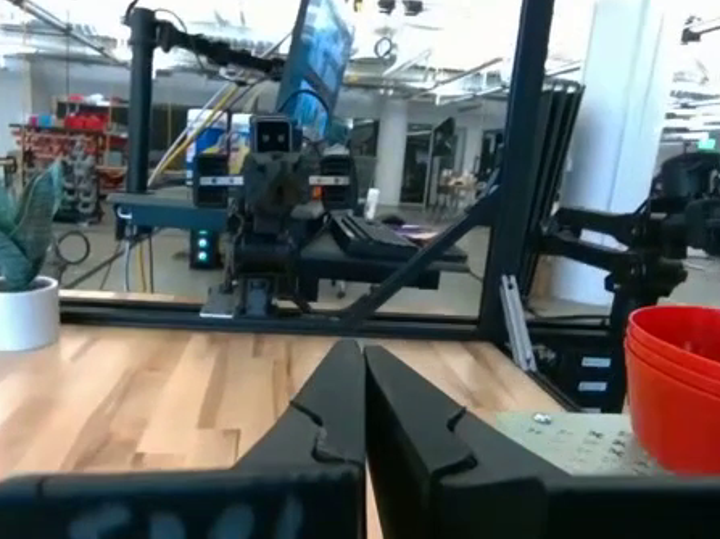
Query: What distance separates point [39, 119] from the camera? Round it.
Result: 4.5 m
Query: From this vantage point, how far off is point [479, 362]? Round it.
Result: 0.7 m
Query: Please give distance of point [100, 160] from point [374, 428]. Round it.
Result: 5.3 m
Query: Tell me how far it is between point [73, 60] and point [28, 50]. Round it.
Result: 0.4 m
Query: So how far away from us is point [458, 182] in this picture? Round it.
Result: 4.6 m
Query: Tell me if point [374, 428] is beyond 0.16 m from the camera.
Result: no
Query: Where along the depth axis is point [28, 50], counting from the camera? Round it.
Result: 4.5 m
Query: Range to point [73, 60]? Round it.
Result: 4.6 m
